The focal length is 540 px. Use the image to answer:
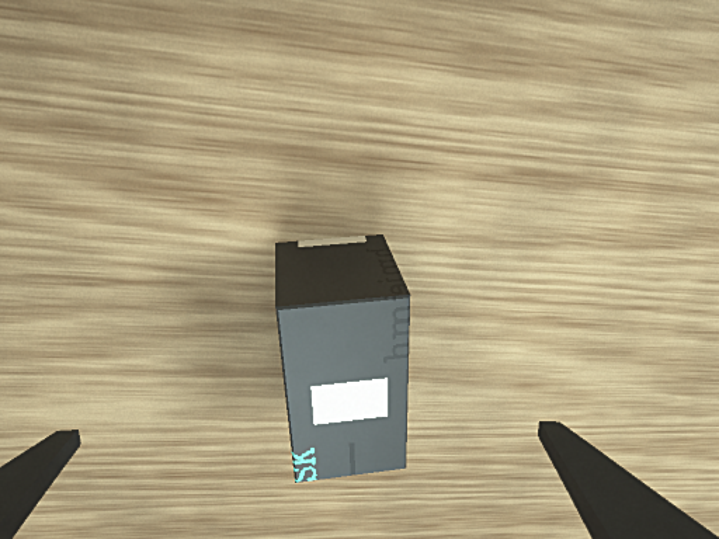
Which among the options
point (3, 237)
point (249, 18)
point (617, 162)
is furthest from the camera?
point (617, 162)

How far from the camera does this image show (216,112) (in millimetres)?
182

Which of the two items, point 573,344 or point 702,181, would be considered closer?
point 702,181

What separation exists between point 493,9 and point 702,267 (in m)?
0.153

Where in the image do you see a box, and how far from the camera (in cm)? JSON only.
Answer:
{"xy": [343, 355], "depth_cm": 17.4}

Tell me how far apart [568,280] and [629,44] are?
0.095 meters

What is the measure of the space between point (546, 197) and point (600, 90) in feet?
0.141

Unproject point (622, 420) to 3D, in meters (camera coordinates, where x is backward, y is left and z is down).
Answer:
(-0.279, -0.137, 0.079)

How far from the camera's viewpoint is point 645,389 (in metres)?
0.271

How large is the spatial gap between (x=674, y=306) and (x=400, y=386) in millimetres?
150

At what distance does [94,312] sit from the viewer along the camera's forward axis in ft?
0.685

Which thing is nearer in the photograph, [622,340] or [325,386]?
[325,386]

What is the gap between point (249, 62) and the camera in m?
0.176

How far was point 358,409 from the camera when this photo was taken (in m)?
0.185

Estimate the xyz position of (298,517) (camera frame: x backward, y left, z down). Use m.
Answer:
(-0.278, 0.032, 0.129)

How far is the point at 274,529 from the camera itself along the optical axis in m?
0.280

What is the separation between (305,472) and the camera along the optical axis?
19.6cm

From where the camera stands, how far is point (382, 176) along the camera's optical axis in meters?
0.200
